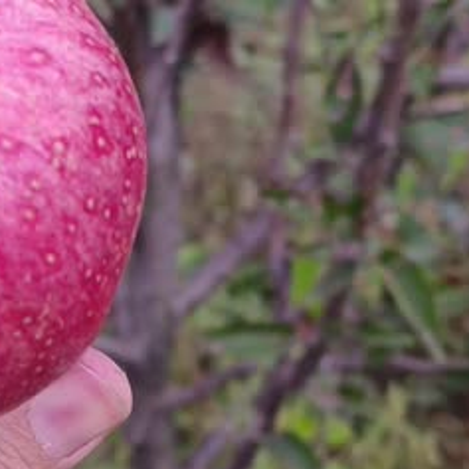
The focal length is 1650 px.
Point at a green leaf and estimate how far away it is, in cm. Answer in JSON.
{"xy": [414, 301], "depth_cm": 72.9}
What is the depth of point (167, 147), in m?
0.791
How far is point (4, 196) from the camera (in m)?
0.525
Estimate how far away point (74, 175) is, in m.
0.535
